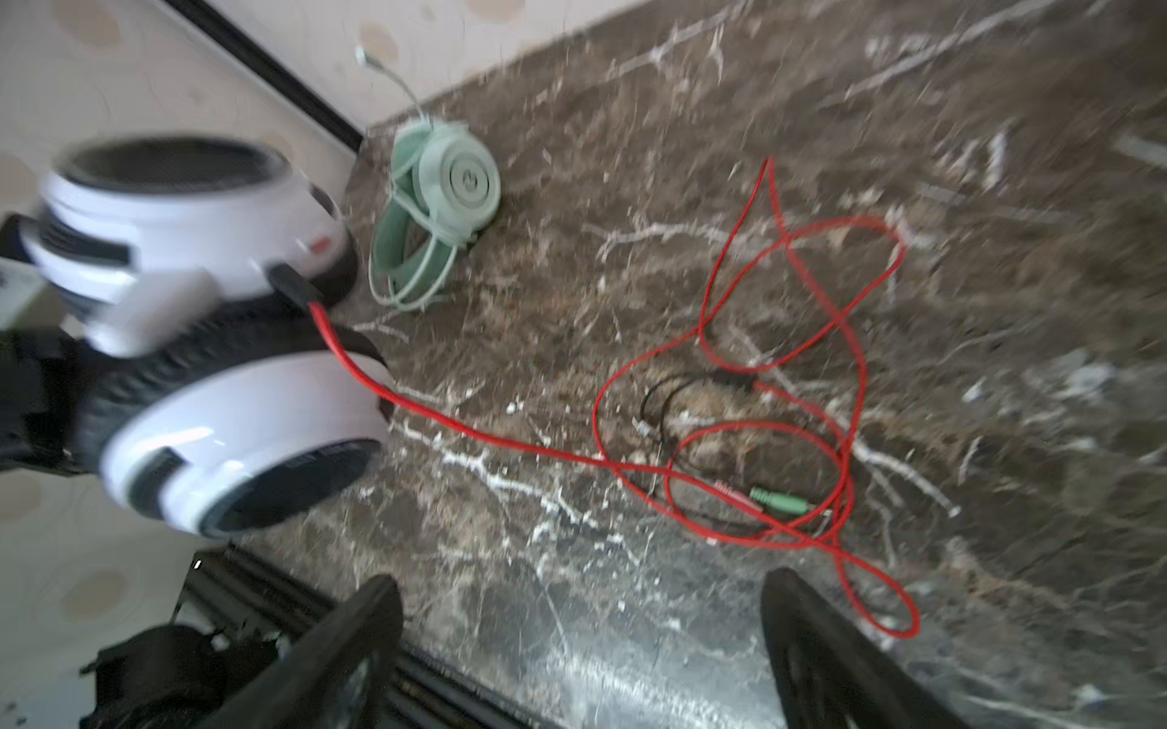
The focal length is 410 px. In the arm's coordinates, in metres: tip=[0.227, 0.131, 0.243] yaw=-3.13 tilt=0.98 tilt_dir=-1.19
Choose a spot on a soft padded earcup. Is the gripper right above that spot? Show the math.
Soft padded earcup: pixel (220, 345)
Where the gripper would land: (739, 566)
Error right in the image ≈ -0.121 m
Error up in the image ≈ 0.071 m
Image right, in the arm's axes = (cos(yaw), sin(yaw)) = (cos(-3.13), sin(-3.13)) = (-1.000, -0.012)
Image up, in the arm's axes = (-sin(yaw), cos(yaw)) = (0.012, -1.000)
Move = error right × image right + error up × image up = -0.121 × (-1.000, -0.012) + 0.071 × (0.012, -1.000) = (0.122, -0.070) m
Goal = tip + move = (0.227, 0.131) + (0.122, -0.070) = (0.349, 0.061) m
Distance to move = √(0.122² + (-0.070)²) = 0.141 m
Lined up (within 0.02 m)? 0.141 ≥ 0.02, so no
